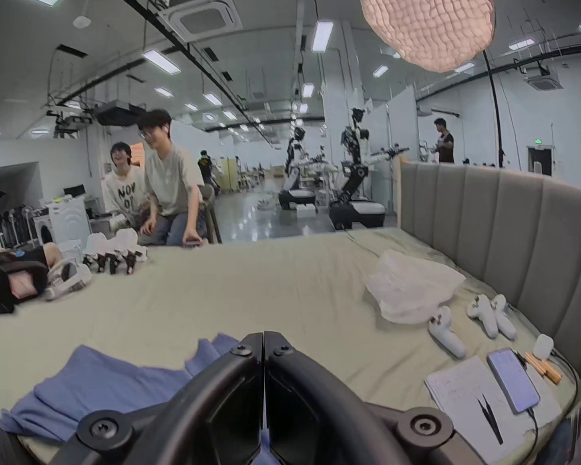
<question>depth of the spot at <159, 295>
Round it.</question>
<answer>64 cm.</answer>
<question>The spot at <274, 235> or the spot at <93, 122>, farther from camera?</question>
<answer>The spot at <93, 122>.</answer>
<question>does the camera sit more than 100 cm from the spot at <210, 204></question>
<answer>Yep.</answer>
<question>the camera and the spot at <326, 79> less than 300 cm apart?</question>
<answer>Nope.</answer>
